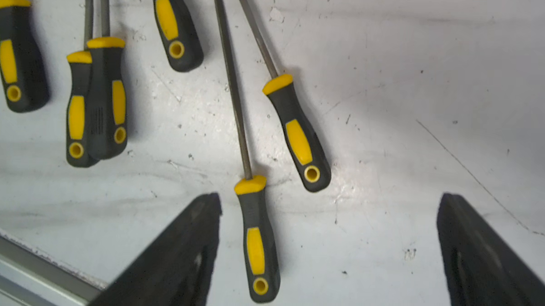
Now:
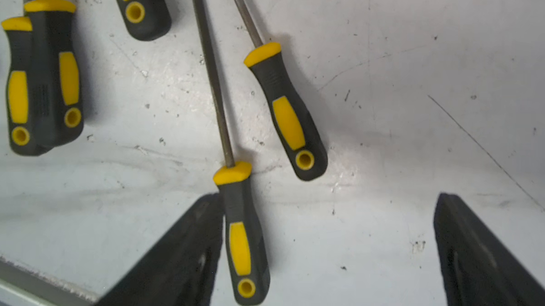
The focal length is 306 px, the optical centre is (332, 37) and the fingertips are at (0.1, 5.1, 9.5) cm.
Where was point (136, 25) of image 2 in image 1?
[177, 60]
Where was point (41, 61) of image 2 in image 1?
[98, 88]
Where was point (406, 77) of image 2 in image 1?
[398, 104]
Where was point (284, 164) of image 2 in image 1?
[294, 178]
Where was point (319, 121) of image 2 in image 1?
[324, 141]
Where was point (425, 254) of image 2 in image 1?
[417, 260]
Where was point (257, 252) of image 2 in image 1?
[270, 255]
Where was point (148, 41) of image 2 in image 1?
[184, 72]
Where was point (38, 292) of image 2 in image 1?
[75, 290]
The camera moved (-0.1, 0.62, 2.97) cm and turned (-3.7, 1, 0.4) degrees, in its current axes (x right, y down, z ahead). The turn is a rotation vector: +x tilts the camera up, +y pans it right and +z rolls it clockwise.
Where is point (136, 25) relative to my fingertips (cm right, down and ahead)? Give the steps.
In image 1: (177, 60)
Lens distortion: small
With the camera's turn undone = (177, 60) rotated by (3.7, -1, -0.4) degrees = (171, 41)
Disparity in x = 171 − 136 = 35 px
Pixels from centre = 171 − 332 = -161 px
Depth = (focal length × move right − pixels from centre × move ahead) / disparity = (306 × (-0.1) − (-161) × 2.97) / 35 = (-30.6 − (-478.17)) / 35 = 447.57 / 35 = 12.8 cm
Right of the camera = (x − centre x) × depth / focal length = (136 − 332) × 12.8 / 306 = -8.2 cm
Down from the camera = (y − centre y) × depth / focal length = (25 − 37) × 12.8 / 306 = -0.5 cm
From the fingertips = (right, down, depth) − fingertips = (-8.2, -0.5, 12.8) − (0.1, 5.1, 9.5) = (-8.3, -5.6, 3.3) cm
Between the fingers? no
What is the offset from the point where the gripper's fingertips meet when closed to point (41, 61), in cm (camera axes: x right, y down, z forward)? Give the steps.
In image 1: (98, 88)
Lens distortion: small
With the camera's turn undone = (98, 88) rotated by (3.7, -1, -0.4) degrees = (92, 70)
Disparity in x = 92 − 41 = 51 px
Pixels from centre = 92 − 332 = -240 px
Depth = (focal length × move right − pixels from centre × move ahead) / disparity = (306 × (-0.1) − (-240) × 2.97) / 51 = (-30.6 − (-712.8)) / 51 = 682.2 / 51 = 13.4 cm
Right of the camera = (x − centre x) × depth / focal length = (41 − 332) × 13.4 / 306 = -12.7 cm
Down from the camera = (y − centre y) × depth / focal length = (61 − 37) × 13.4 / 306 = 1.1 cm
From the fingertips = (right, down, depth) − fingertips = (-12.7, 1.1, 13.4) − (0.1, 5.1, 9.5) = (-12.8, -4.0, 3.9) cm
Between the fingers? no
